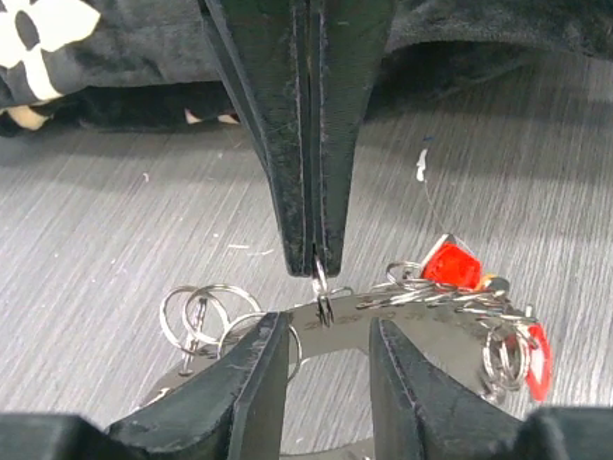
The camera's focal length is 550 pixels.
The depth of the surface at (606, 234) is 33 cm.
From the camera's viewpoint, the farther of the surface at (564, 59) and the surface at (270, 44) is the surface at (564, 59).
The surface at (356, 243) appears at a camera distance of 39 cm.
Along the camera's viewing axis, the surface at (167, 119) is 48 cm out.
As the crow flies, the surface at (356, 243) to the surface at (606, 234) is 16 cm.
